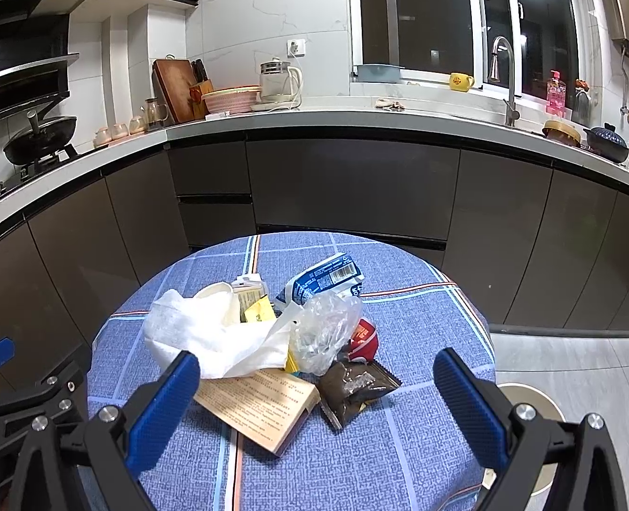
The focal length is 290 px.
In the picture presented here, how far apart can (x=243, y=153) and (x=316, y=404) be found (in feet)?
2.823

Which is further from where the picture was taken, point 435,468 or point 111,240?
point 111,240

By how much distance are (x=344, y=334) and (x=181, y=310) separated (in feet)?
0.505

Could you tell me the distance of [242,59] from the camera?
1.256 metres

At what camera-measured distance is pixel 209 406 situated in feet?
0.770

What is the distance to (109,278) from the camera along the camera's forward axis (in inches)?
30.64

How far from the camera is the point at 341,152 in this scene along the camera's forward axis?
2.762 ft

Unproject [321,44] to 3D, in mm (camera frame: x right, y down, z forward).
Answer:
(31, -1037, 1143)

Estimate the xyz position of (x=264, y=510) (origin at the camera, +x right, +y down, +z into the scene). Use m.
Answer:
(-0.042, 0.209, 0.167)

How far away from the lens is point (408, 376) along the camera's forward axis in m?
0.289

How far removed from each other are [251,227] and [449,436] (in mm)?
965

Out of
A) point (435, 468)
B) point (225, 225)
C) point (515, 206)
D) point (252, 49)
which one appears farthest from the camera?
point (252, 49)

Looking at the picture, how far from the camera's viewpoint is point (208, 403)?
238 mm

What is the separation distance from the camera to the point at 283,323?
0.245 m

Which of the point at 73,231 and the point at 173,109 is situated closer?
the point at 73,231

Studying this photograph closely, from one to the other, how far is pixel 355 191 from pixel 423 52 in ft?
3.159

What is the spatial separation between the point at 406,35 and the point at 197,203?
4.276 ft

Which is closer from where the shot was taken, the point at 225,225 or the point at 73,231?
the point at 73,231

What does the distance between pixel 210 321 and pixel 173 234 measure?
0.969 meters

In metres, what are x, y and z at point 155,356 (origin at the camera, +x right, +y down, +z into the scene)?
(-0.150, 0.092, 0.230)

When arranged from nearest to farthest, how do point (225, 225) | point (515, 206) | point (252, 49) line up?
point (515, 206)
point (225, 225)
point (252, 49)

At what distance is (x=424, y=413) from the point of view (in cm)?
24.3

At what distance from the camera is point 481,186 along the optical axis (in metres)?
0.764
